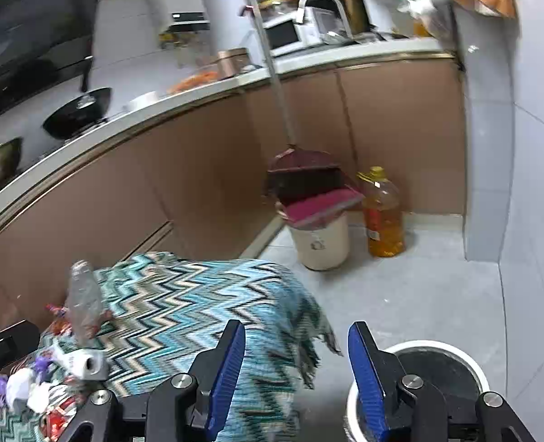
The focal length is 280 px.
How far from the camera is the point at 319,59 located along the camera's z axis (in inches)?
37.04

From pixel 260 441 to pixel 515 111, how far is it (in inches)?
37.35

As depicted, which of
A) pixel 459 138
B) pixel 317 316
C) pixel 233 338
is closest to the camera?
pixel 233 338

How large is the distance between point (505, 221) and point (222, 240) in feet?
3.533

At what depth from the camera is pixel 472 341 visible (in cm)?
60.2

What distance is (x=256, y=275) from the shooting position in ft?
1.346

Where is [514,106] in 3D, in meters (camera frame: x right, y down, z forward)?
(0.673, -0.363, 0.528)

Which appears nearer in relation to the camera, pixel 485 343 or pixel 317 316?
pixel 317 316

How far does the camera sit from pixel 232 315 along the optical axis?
354mm

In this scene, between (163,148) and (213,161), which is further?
(213,161)

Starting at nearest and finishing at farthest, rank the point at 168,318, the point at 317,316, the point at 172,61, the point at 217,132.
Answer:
1. the point at 168,318
2. the point at 317,316
3. the point at 217,132
4. the point at 172,61

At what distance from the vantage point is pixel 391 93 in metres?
0.892

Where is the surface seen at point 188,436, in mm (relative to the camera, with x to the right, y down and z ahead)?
(-24, 55, 55)

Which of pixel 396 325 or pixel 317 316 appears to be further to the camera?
pixel 396 325

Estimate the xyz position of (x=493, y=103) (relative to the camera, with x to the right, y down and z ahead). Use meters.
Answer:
(0.621, -0.372, 0.573)

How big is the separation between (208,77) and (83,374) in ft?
3.920

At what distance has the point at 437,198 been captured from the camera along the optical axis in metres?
1.016

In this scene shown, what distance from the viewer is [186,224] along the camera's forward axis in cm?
96.9

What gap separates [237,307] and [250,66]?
4.620 ft

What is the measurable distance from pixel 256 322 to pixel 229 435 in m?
0.147

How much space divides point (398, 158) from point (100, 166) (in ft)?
3.423

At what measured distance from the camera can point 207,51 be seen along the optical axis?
1.686 metres

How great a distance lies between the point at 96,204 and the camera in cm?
68.8
